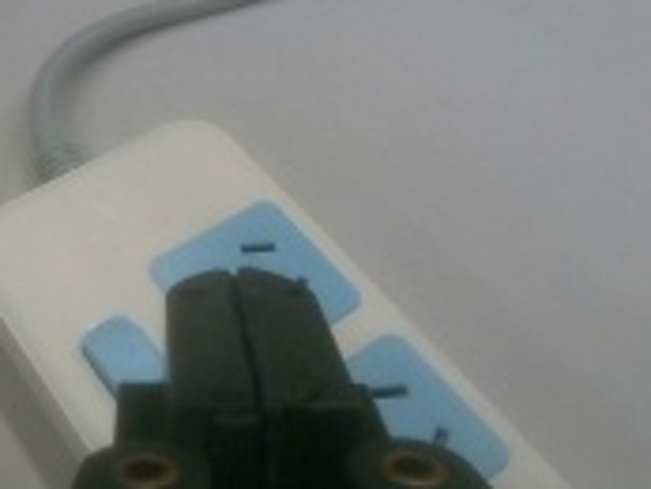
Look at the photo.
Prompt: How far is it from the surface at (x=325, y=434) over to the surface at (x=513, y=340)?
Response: Around 14.0 cm

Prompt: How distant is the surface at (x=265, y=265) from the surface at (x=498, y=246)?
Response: Around 7.8 cm

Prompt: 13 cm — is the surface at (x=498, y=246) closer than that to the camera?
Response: No

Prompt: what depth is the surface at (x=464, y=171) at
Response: Around 24.3 cm

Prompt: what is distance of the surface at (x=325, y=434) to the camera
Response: Around 8.1 cm

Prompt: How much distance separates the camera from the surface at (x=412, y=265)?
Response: Around 22.2 cm

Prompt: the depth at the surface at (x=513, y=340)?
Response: Around 21.4 cm

